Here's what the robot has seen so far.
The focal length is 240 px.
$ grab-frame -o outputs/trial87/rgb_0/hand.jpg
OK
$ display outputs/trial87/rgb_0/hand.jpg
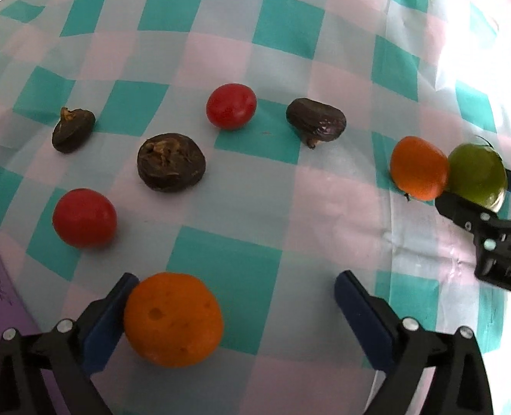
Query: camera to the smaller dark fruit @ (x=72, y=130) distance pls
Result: approx. 4.8 in
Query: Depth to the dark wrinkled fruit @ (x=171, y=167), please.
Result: approx. 4.0 in
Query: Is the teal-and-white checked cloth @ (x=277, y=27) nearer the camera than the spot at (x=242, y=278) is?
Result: no
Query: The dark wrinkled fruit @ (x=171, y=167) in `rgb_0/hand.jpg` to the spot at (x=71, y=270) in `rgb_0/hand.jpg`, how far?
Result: approx. 3.0 in
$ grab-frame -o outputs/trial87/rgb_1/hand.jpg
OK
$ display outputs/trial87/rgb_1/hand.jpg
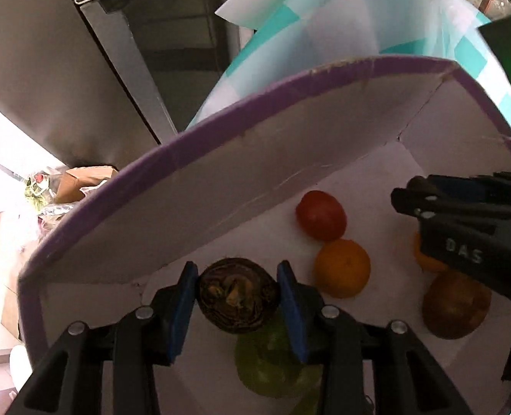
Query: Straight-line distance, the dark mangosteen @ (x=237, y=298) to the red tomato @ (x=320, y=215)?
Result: approx. 3.4 in
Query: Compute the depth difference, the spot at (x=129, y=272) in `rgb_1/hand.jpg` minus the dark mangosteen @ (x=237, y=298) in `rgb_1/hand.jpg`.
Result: approx. 1.4 in
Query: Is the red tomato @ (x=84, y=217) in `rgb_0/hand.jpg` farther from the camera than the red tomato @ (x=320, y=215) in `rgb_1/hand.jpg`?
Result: no
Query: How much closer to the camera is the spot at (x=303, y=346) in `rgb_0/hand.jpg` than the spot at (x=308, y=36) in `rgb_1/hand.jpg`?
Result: 0.9 in
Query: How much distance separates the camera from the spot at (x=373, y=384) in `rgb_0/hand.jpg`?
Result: approx. 2.9 in
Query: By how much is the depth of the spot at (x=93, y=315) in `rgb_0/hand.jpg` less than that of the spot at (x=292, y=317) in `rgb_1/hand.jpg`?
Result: 1.1 in
